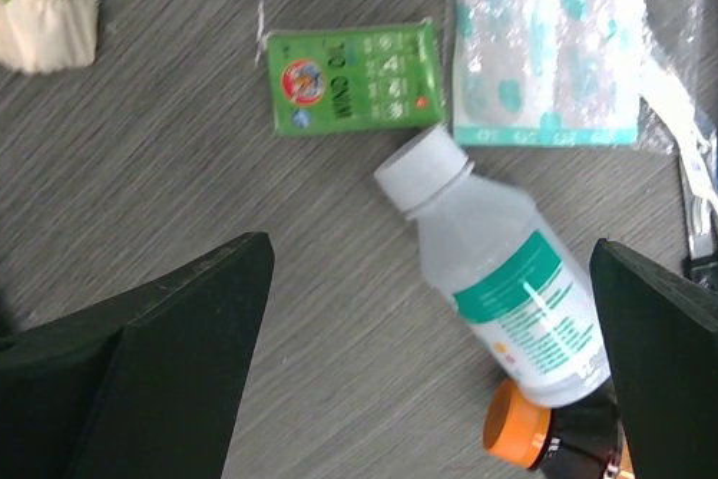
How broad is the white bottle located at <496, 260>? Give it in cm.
It's about 4 cm across.
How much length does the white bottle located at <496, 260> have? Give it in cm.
Somewhere around 10 cm.
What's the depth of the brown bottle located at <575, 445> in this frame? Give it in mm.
I'd say 201 mm.
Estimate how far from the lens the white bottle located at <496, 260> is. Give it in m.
Close to 0.18 m.
